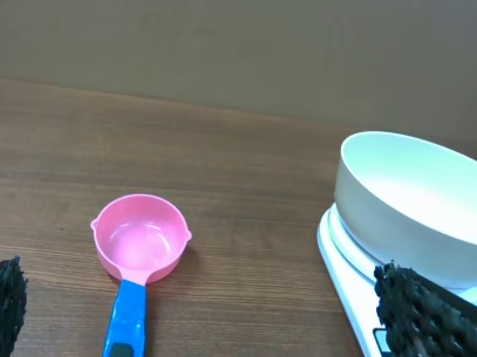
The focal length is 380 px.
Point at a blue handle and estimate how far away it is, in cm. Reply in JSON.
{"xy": [124, 336], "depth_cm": 24.0}
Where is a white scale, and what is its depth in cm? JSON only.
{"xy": [352, 265], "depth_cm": 32.4}
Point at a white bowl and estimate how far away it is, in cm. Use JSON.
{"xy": [429, 212], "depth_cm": 38.4}
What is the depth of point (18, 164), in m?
0.405
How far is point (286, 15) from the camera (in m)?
0.566
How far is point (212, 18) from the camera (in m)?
0.561
